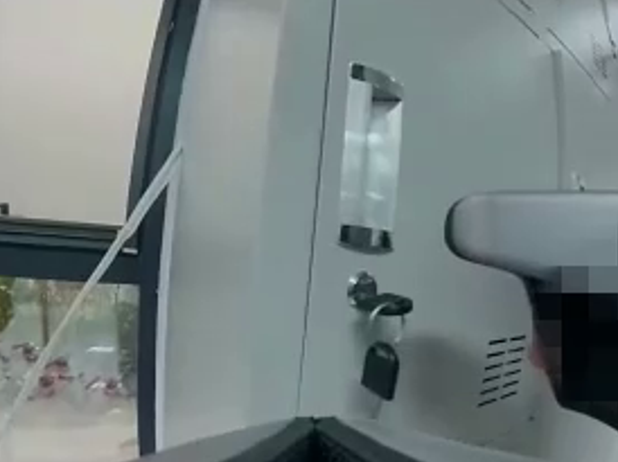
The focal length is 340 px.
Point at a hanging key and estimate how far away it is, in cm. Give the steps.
Location: (377, 359)
Edges: (380, 341), (380, 400)
Apparent size = 400 - 341 = 59 px
Real size ≈ 2.9 cm
Distance from the camera = focal length * real size / apparent size = 340 * 2.9 / 59 = 16.7 cm
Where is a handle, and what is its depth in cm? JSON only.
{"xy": [366, 161], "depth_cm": 18.6}
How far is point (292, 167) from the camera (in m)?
0.166
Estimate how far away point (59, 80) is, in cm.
72.0
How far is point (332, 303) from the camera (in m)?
0.180
